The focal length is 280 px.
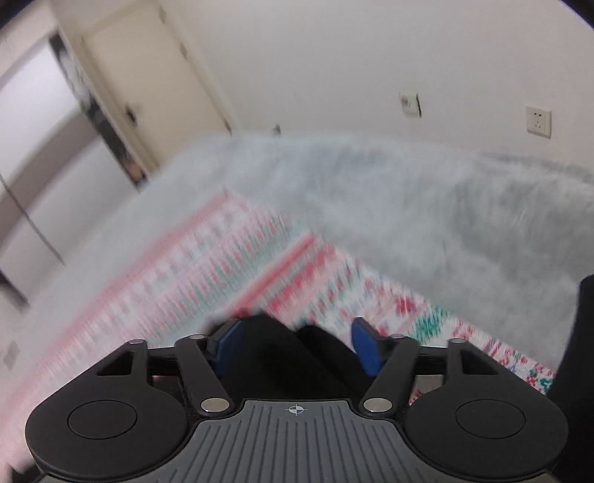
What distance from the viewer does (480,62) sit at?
0.52 meters

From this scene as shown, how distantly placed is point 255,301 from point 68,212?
1.97m

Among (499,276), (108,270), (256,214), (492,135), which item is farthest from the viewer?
(492,135)

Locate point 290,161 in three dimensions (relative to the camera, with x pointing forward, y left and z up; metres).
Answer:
(0.421, 0.016, 0.148)

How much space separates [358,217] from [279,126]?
1.53m

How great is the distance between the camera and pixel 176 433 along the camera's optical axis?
44 mm

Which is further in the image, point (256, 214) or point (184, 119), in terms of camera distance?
point (184, 119)

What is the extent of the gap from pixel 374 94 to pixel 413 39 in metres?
0.32

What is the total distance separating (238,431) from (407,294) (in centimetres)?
15.6

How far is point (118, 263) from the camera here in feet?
1.63

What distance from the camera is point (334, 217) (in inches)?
10.80

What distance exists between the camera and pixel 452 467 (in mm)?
34

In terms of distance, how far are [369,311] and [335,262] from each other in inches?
2.37

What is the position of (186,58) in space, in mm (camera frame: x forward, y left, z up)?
(1583, 868, 1496)

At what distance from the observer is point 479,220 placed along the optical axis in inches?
7.15

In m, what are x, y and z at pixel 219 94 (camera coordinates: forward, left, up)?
(1.766, 0.612, 1.209)

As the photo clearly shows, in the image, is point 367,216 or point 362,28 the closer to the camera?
point 367,216

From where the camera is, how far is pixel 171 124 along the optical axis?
1.73m

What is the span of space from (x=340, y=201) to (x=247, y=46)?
1.45 metres

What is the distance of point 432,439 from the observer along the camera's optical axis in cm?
4.2

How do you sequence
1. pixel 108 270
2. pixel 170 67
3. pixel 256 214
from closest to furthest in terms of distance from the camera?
pixel 256 214
pixel 108 270
pixel 170 67

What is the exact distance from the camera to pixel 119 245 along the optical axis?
1.908 ft

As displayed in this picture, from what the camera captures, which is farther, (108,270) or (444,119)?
(444,119)
